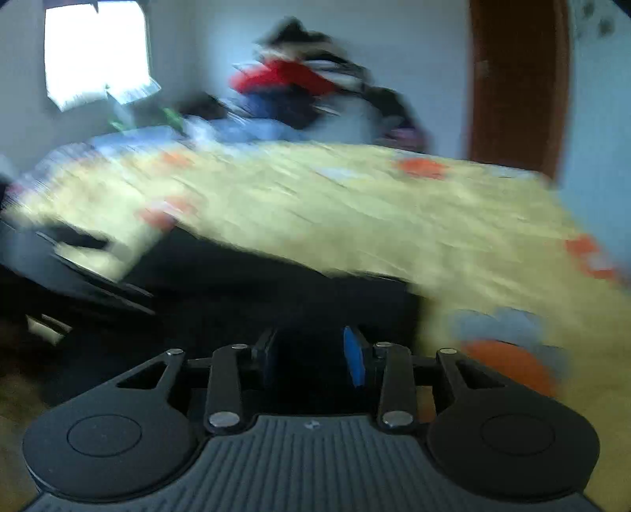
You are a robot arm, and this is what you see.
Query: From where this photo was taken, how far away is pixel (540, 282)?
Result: 21.4 cm.
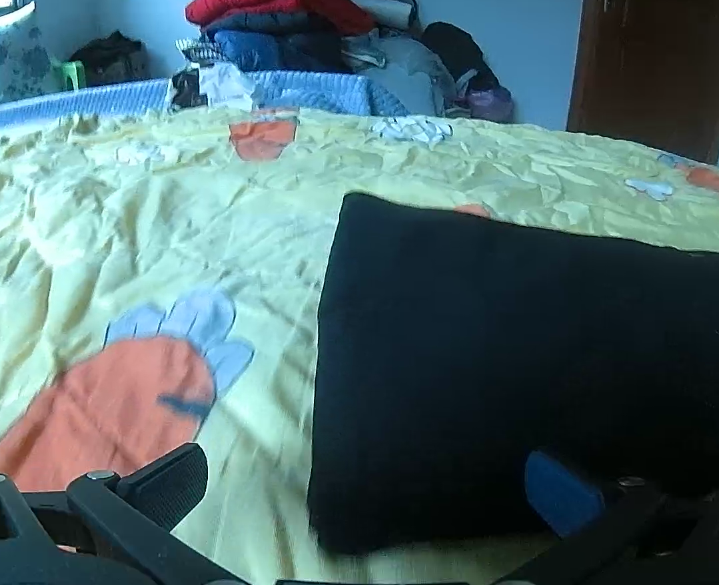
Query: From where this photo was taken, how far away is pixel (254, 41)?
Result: 151.2 cm.
